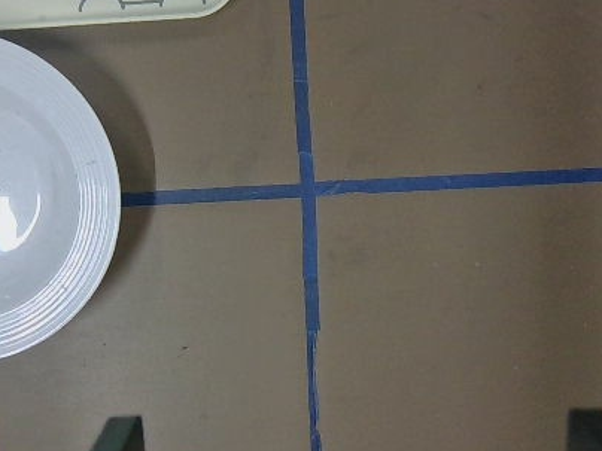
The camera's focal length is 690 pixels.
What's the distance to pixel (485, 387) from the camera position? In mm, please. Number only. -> 510
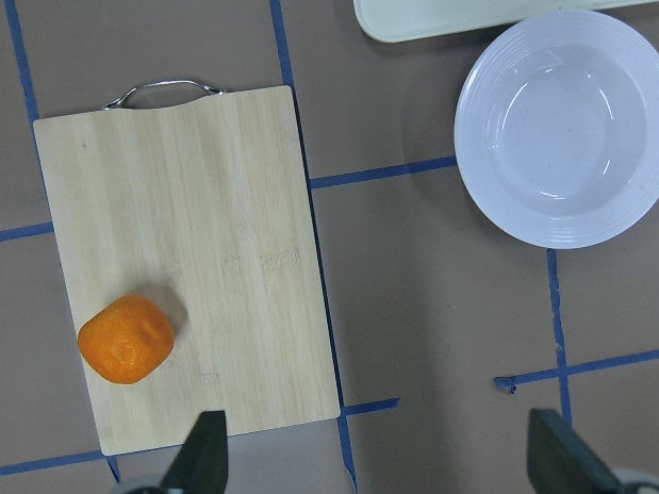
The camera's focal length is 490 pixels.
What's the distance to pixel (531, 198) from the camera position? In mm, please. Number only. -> 486
